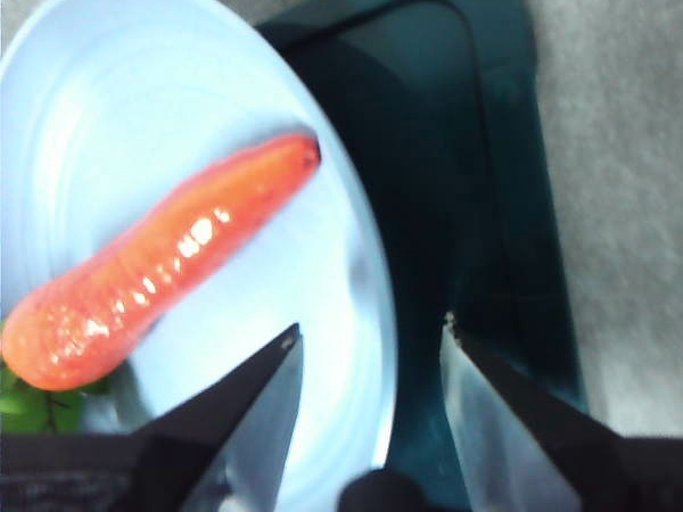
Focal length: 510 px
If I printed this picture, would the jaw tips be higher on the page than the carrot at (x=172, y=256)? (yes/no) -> No.
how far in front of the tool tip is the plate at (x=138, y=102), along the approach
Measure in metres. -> I'd say 0.069 m.
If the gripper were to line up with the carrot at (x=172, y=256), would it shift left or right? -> Left for the carrot at (x=172, y=256).
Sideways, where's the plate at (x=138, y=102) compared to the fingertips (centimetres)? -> That's 7.7 cm left.
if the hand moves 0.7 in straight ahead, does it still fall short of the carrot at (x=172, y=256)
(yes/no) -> yes
